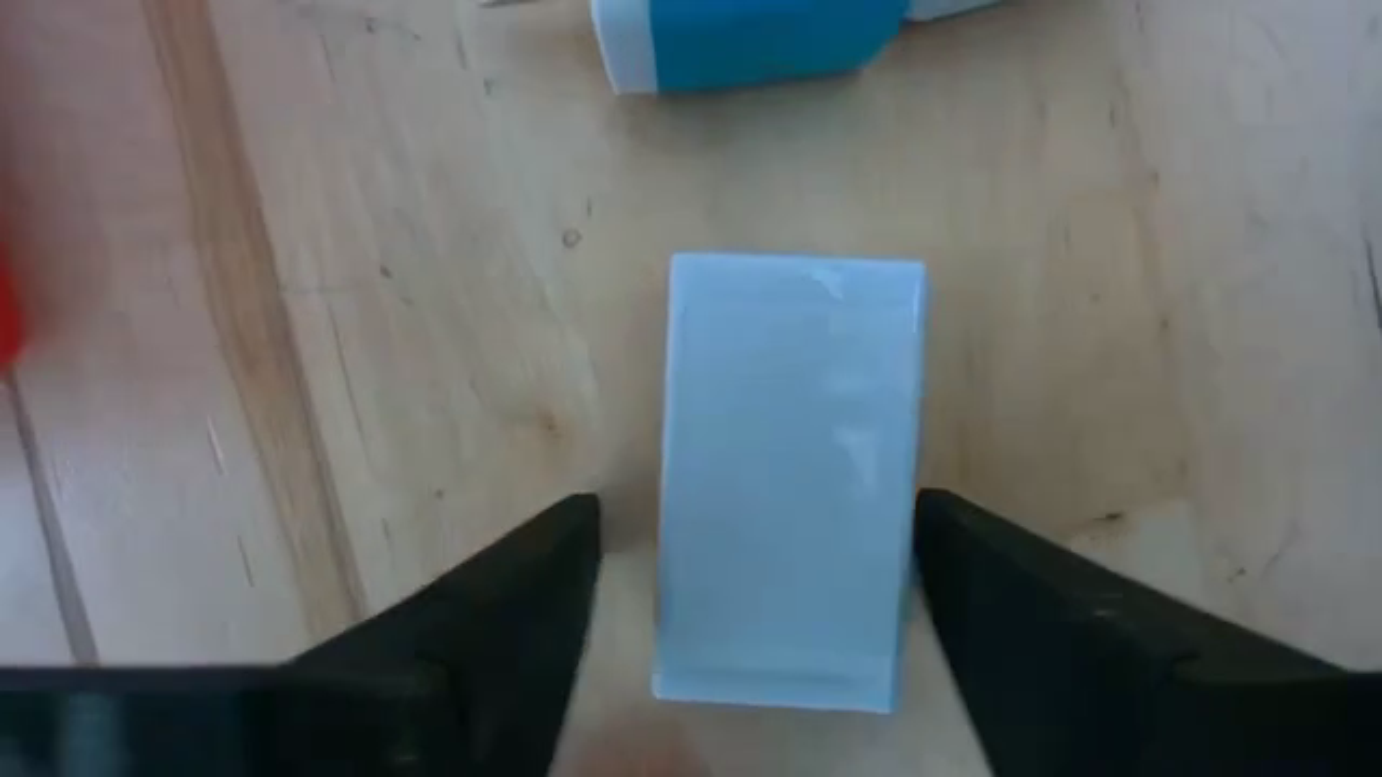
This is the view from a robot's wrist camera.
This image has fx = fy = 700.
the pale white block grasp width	3.1cm
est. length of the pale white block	5.5cm
